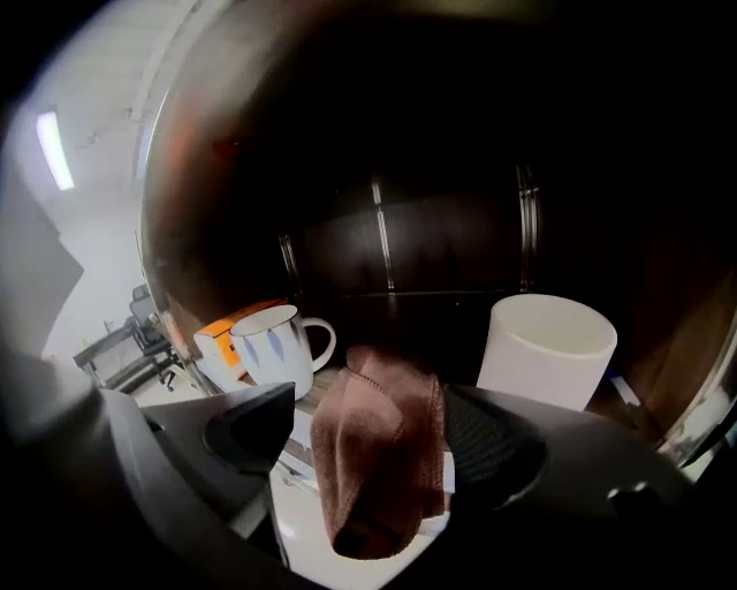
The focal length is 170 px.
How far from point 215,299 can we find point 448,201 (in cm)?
63.7

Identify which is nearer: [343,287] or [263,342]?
[263,342]

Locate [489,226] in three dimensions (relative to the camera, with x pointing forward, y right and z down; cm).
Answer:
(33.9, 27.4, -15.9)

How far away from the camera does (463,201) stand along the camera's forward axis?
342mm

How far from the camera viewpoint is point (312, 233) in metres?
0.533

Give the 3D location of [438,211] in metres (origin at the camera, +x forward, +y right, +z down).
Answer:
(0.374, 0.159, -0.199)

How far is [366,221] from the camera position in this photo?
1.485 feet

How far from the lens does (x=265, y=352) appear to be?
0.475 feet

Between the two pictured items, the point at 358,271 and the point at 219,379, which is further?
the point at 358,271

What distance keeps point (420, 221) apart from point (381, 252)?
0.133 meters

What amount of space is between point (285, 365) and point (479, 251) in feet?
1.451

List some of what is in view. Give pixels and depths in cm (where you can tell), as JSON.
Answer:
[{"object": "brown cloth", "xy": [379, 455]}, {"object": "orange-and-white box", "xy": [212, 338], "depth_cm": 18.8}, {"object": "plain white cup", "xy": [544, 350]}, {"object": "white mug", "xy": [273, 347], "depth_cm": 14.9}]

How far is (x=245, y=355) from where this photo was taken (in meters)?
0.143

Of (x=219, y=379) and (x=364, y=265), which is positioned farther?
(x=364, y=265)

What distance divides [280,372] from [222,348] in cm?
12.6

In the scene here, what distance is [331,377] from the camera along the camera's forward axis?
8.16 inches

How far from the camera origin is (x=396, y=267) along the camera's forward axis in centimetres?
47.0

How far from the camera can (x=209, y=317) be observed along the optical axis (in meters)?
0.353
